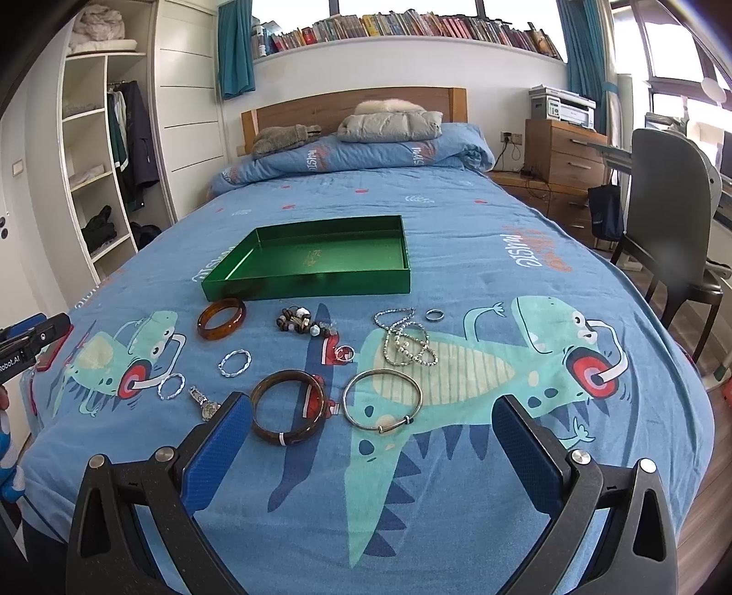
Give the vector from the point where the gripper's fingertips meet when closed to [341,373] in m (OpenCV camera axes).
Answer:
(-0.032, 0.022, 0.136)

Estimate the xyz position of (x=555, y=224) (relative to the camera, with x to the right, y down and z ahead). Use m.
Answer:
(0.447, -0.215, 0.563)

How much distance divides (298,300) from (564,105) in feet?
6.529

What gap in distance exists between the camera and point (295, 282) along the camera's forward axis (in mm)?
351

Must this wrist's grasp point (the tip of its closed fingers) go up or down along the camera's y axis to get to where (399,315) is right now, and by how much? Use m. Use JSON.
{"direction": "up", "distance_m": 0.033}

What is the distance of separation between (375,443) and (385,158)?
4.549 feet

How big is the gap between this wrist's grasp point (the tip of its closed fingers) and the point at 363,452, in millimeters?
101

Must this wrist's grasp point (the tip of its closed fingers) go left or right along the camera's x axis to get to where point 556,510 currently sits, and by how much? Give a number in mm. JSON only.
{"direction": "right", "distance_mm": 48}

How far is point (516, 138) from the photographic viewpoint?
153.7 centimetres

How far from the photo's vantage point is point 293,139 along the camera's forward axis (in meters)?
1.289

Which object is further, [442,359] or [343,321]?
[343,321]

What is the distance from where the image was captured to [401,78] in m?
1.390

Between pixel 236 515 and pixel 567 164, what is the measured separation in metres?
2.031

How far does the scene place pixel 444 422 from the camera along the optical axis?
21.2 cm

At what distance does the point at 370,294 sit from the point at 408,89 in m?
1.780

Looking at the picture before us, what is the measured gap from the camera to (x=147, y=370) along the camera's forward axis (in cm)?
27.8

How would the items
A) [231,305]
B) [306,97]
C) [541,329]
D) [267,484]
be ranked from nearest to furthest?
[267,484] < [541,329] < [231,305] < [306,97]

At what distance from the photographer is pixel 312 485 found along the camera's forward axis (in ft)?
0.584

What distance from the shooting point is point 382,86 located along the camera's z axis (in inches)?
56.39

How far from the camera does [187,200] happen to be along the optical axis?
55.57 inches

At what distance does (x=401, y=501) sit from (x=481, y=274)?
31.6 cm

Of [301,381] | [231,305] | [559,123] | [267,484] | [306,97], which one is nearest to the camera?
[267,484]

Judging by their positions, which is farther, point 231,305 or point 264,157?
point 264,157

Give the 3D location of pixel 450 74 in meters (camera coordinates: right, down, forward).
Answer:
(0.522, -1.588, 1.333)

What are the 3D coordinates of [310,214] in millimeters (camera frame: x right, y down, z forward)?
(-163, -254, 694)

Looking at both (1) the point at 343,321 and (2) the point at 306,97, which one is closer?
(1) the point at 343,321
